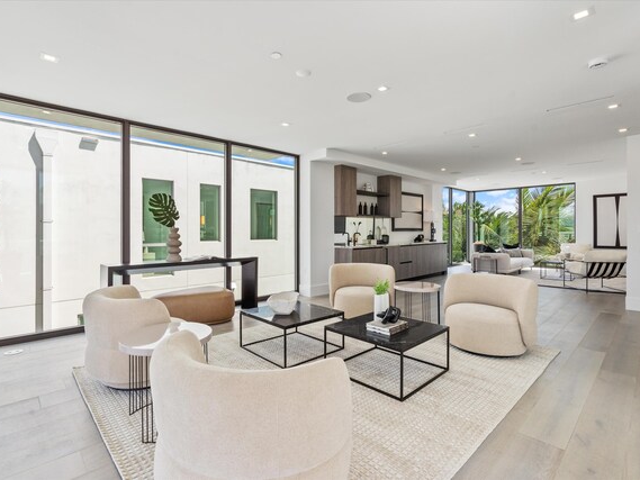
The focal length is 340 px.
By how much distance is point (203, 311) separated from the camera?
172 inches

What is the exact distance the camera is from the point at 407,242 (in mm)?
9305

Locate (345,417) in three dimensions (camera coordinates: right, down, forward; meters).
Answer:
(0.09, 0.65, 1.23)

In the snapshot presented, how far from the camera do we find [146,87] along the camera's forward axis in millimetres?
3373

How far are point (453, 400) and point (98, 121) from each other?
502 centimetres

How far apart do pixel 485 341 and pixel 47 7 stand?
171 inches

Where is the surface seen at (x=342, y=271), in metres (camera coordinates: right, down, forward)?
(0.30, 0.44, 4.67)

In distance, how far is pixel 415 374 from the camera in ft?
9.53

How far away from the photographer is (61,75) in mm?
3117

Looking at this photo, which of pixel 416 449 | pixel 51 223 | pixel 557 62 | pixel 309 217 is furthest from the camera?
pixel 309 217

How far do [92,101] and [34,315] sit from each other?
2592 mm

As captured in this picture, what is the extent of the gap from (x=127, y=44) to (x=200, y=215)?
293cm

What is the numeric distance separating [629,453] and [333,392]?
1.96 meters

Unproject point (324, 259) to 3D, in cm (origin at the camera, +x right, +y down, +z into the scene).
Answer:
(8, 38, 675)

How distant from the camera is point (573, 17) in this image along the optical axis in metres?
2.37

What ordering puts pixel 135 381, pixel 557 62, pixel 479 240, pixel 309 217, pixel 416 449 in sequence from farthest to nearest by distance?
pixel 479 240 > pixel 309 217 > pixel 557 62 > pixel 135 381 > pixel 416 449

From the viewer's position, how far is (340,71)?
3101 millimetres

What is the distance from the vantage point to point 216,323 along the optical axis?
4494mm

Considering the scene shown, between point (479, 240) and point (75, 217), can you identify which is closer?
point (75, 217)

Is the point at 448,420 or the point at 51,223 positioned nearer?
the point at 448,420

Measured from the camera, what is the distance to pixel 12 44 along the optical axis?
101 inches

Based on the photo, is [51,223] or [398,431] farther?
[51,223]

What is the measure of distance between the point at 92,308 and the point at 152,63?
83.7 inches
